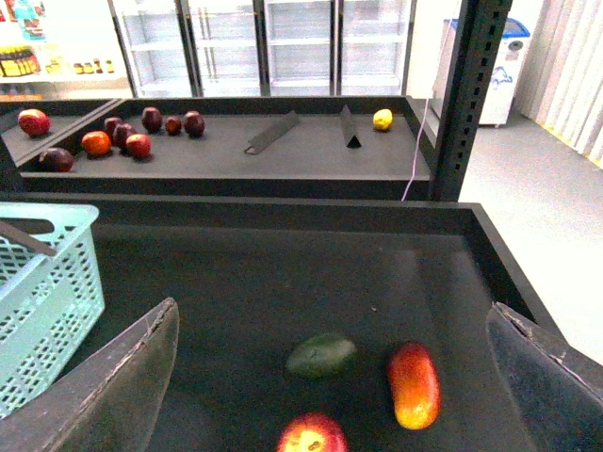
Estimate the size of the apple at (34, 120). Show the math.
Real size ≈ 10.2 cm
Edges: (34, 109), (34, 137)
Size in pixels = 137 − 109 = 28 px
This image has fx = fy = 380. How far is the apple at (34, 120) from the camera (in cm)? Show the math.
Depth = focal length × real size ÷ size in pixels = 380 × 10.2 ÷ 28 = 138.4 cm
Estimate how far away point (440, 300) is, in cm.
64.6
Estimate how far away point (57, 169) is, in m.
1.087
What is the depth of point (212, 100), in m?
1.520
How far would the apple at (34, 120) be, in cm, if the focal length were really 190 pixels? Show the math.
Depth = focal length × real size ÷ size in pixels = 190 × 10.2 ÷ 28 = 69.2 cm
